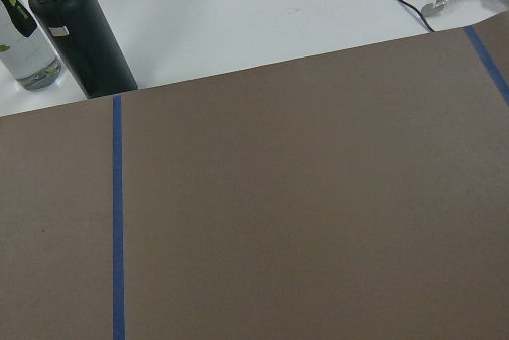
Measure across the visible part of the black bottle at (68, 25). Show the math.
True size ≈ 6.7 cm
Edges: (50, 37), (99, 5)
Size in the image = √((99 - 50)² + (37 - 5)²) = 59 px
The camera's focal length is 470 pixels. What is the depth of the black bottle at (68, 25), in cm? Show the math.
Distance from the camera = focal length · true size / size in the image = 470 · 6.7 / 59 = 53.4 cm
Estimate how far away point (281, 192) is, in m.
0.440
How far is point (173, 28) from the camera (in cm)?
72.9
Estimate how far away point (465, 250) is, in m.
0.393
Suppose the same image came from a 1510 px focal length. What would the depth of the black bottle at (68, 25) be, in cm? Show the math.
Distance from the camera = focal length · true size / size in the image = 1510 · 6.7 / 59 = 171.5 cm
